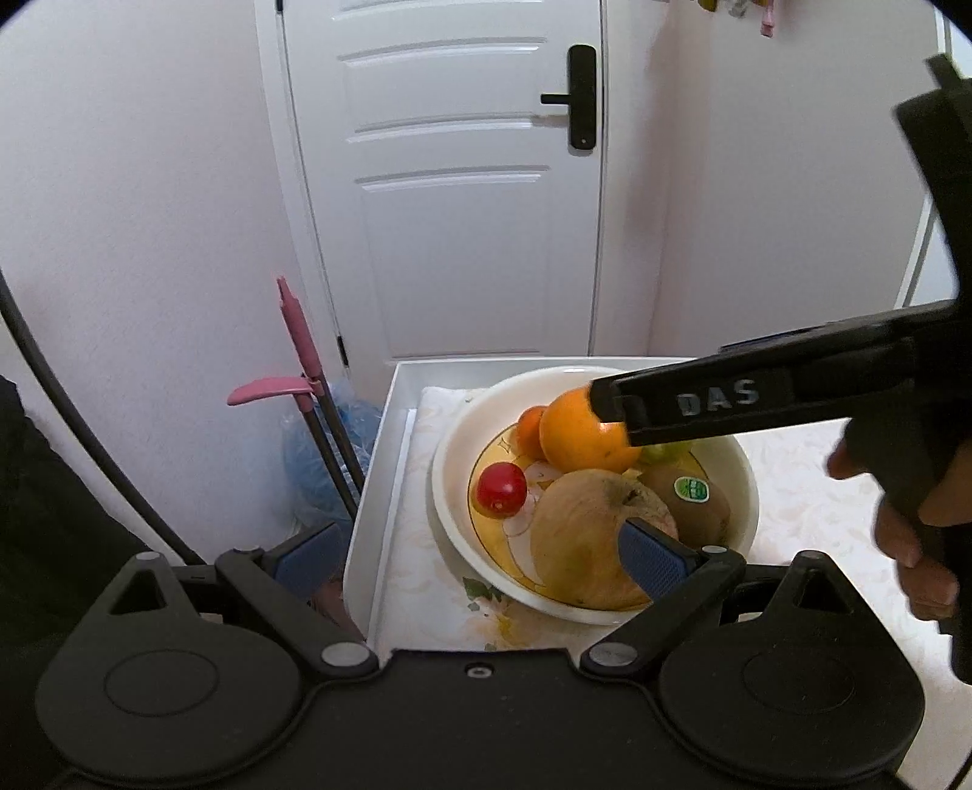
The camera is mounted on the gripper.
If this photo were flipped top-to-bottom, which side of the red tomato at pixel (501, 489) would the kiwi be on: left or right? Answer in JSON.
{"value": "right"}

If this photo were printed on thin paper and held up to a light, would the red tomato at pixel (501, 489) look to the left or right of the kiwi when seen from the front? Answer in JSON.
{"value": "left"}

